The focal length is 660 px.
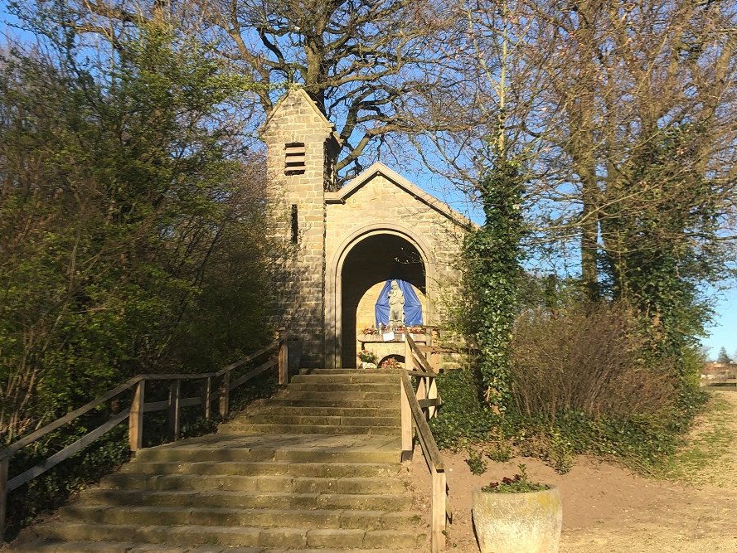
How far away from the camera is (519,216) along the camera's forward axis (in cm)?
1170

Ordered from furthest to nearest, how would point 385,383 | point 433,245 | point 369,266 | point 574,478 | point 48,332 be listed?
point 369,266 → point 433,245 → point 385,383 → point 574,478 → point 48,332

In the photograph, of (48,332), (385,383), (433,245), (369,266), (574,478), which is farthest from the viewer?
(369,266)

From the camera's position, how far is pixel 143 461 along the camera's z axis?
26.3 ft

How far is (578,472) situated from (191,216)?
21.4ft

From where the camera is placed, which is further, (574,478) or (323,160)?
(323,160)

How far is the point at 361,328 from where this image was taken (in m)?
23.1

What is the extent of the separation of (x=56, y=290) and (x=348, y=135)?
55.7 feet

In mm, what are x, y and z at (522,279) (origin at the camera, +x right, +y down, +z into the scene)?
(2910, 63, 12543)

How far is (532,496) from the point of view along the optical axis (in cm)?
599

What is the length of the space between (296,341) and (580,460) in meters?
6.91

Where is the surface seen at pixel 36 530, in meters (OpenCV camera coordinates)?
(-3.30, 2.52, 6.53)

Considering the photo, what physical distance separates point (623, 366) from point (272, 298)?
24.6 ft

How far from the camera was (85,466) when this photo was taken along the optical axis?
749cm

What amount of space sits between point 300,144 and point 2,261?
997 cm

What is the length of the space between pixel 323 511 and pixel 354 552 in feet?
2.50

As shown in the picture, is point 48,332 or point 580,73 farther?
point 580,73

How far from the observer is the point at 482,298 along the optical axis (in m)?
11.4

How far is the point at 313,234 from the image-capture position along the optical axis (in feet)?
50.2

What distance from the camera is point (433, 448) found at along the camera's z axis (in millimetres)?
6404

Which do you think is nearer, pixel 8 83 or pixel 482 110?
pixel 8 83

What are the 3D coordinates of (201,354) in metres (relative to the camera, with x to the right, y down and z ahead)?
(-2.78, 1.30, 10.99)

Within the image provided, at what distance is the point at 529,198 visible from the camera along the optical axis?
11918 millimetres
